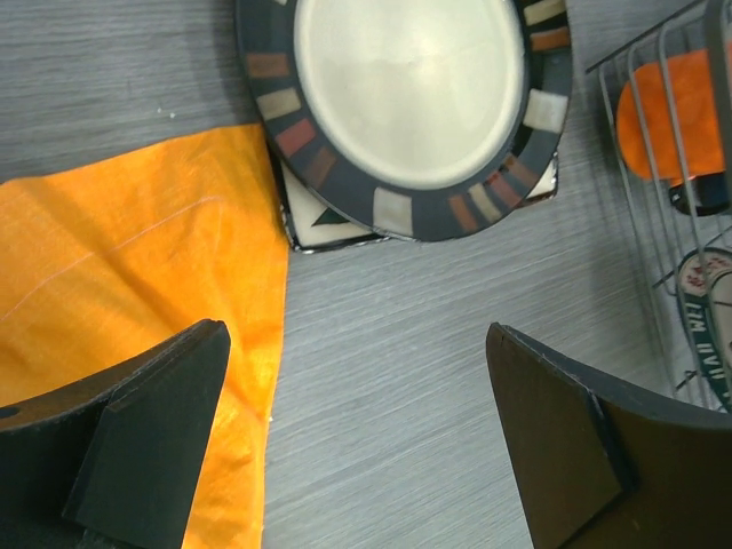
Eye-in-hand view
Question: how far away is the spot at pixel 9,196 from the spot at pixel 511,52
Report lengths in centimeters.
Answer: It's about 30.3 centimeters.

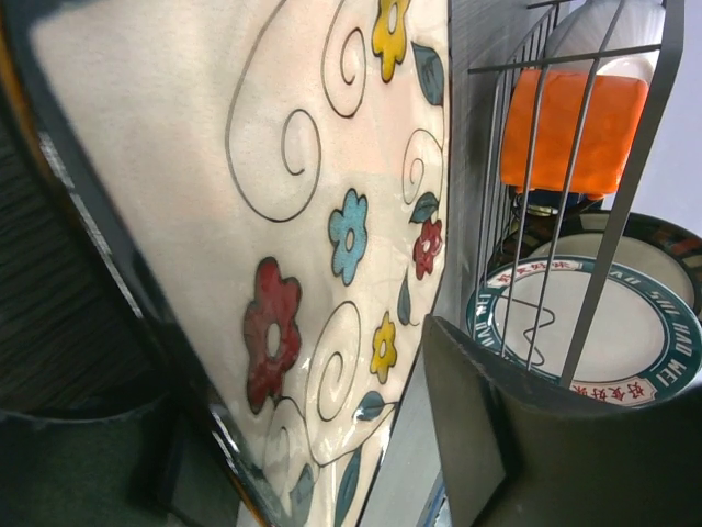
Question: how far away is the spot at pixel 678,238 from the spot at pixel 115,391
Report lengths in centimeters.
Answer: It's about 42.9 centimeters.

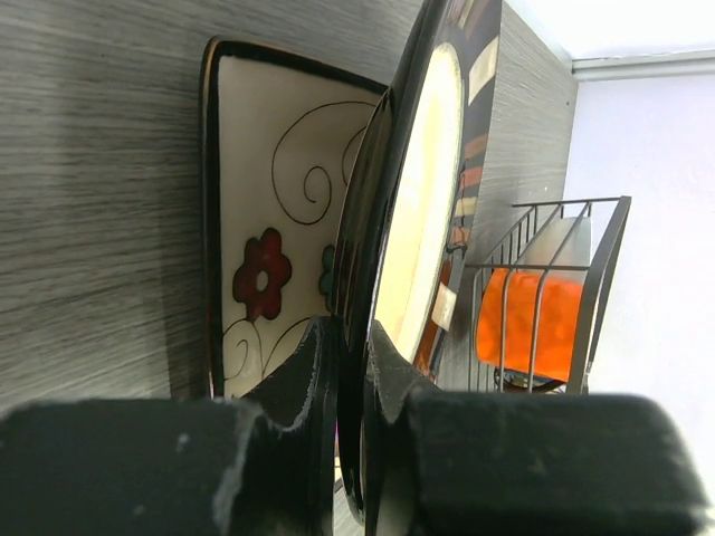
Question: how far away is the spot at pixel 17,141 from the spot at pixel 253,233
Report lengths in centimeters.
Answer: It's about 7.5 centimeters.

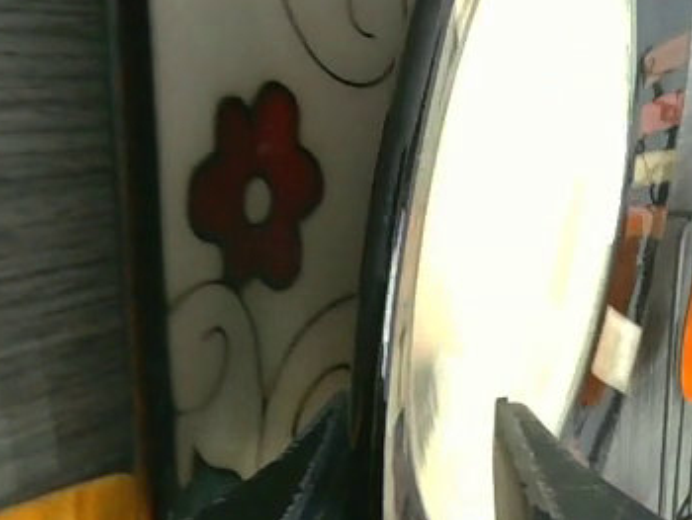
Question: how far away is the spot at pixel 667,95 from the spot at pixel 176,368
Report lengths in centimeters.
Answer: It's about 19.5 centimeters.

